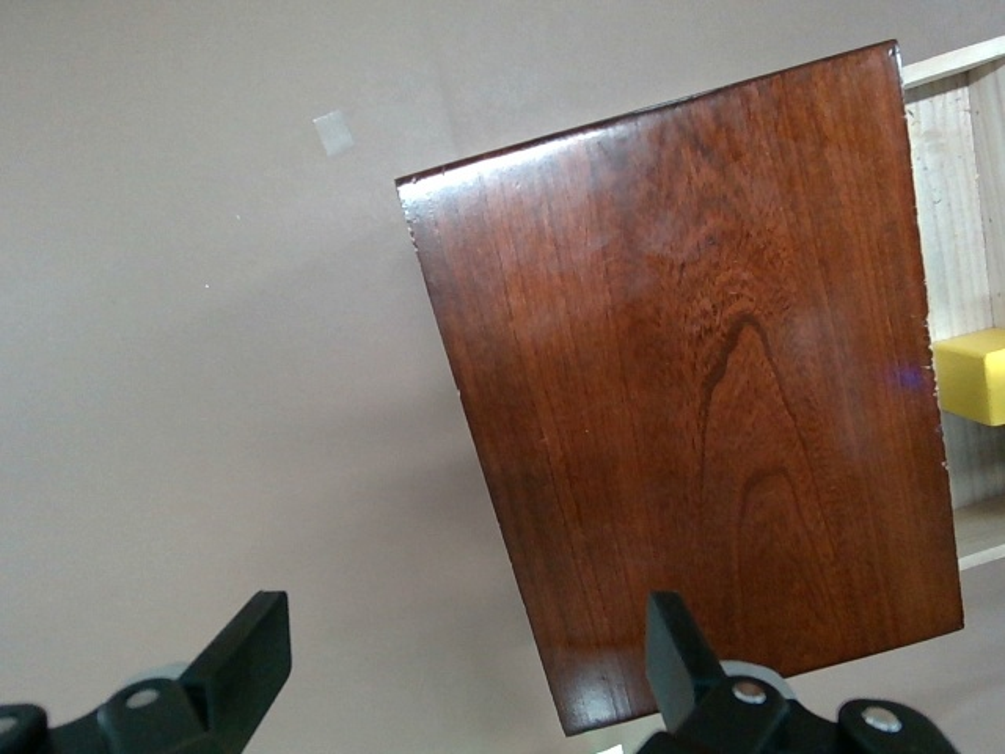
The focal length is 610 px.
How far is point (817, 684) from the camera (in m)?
0.61
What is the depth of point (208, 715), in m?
0.12
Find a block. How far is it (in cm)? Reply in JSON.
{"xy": [974, 379], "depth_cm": 39.3}
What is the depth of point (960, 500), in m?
0.45
